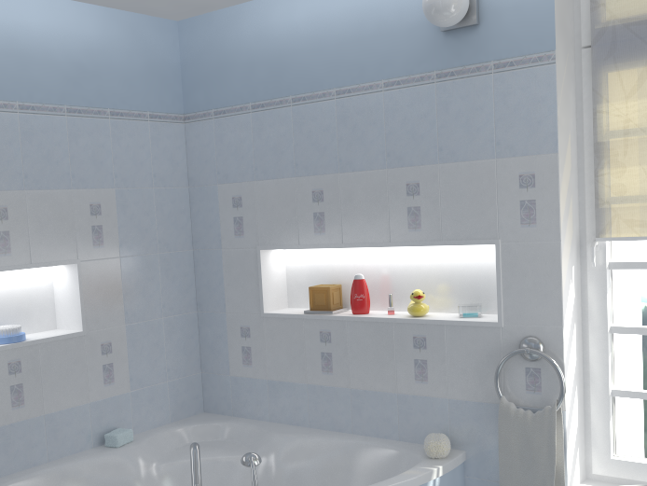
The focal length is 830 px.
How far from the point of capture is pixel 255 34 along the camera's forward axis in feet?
13.3

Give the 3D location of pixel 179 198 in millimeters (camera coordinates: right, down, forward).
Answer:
(-757, -235, 4323)

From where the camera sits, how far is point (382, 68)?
365cm

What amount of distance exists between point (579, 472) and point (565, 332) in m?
0.60

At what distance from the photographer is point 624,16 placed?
322cm

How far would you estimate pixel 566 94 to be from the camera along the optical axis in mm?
3294

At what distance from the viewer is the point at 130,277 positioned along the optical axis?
4.03 m

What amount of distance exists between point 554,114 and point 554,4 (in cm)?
41

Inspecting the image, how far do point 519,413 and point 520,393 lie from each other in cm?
9

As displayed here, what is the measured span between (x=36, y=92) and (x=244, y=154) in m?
1.03

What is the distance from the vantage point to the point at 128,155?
405cm

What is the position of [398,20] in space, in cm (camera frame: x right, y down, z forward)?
(32, -94, 359)

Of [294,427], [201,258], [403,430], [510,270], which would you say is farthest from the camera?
[201,258]

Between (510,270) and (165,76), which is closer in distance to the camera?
(510,270)

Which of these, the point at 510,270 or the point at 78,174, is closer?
the point at 510,270

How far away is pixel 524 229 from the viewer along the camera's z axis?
332 cm

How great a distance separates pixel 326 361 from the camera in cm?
392

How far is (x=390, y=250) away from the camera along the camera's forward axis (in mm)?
3903

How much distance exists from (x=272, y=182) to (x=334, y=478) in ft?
4.70

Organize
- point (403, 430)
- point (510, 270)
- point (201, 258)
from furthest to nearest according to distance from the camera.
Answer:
1. point (201, 258)
2. point (403, 430)
3. point (510, 270)

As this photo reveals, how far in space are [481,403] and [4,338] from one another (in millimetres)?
2053

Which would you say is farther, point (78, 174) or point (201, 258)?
point (201, 258)

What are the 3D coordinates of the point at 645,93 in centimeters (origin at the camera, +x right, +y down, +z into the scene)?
(120, -55, 319)
